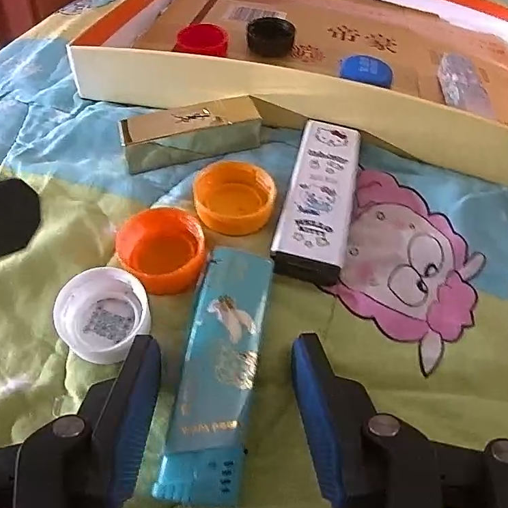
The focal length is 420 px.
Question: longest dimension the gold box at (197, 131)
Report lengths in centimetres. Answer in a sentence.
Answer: Lengthwise, the gold box at (197, 131) comes in at around 6.0 centimetres.

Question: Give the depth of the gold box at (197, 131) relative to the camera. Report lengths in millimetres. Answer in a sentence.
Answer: Looking through the camera, the gold box at (197, 131) is about 172 millimetres away.

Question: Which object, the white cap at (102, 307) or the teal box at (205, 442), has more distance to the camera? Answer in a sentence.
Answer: Between the white cap at (102, 307) and the teal box at (205, 442), the object deeper in the scene is the white cap.

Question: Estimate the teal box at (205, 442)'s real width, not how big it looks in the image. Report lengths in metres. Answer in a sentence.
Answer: The real-world width of the teal box at (205, 442) is close to 0.020 metres.

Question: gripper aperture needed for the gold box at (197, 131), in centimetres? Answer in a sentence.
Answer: The span of the gold box at (197, 131) from edge to edge is 2.4 centimetres.

